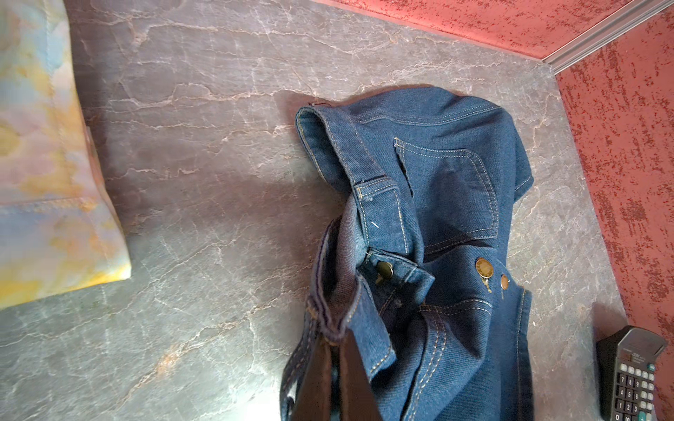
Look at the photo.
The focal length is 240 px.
pixel (481,40) or pixel (143,283) nearer to camera
(A) pixel (143,283)
(B) pixel (481,40)
A
Work out which of pixel (421,195) and pixel (80,387) is closer to the camera.
(A) pixel (421,195)
(B) pixel (80,387)
B
closest to cam between pixel (313,48) and pixel (208,298)?
(A) pixel (313,48)
(B) pixel (208,298)
B
Range to pixel (563,171)?
(A) 24.2 centimetres
(B) 45.2 centimetres
B
